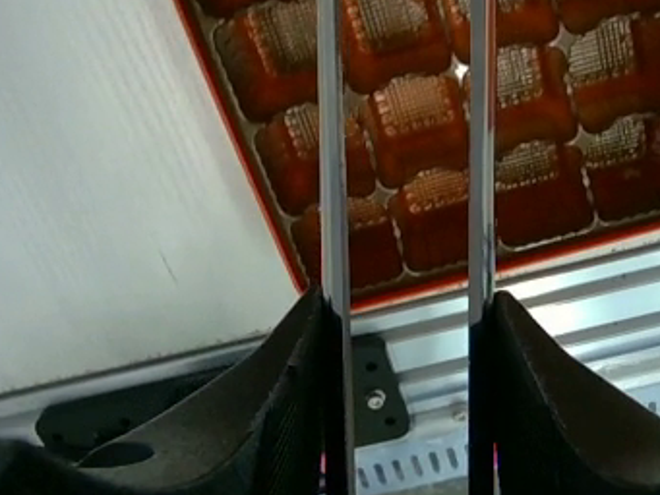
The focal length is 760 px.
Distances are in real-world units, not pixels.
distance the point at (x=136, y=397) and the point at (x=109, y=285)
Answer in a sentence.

I get 7.1 cm.

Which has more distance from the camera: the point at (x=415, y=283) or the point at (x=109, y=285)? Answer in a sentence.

The point at (x=109, y=285) is the more distant one.

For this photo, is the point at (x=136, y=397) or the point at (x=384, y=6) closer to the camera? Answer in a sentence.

The point at (x=384, y=6) is nearer.

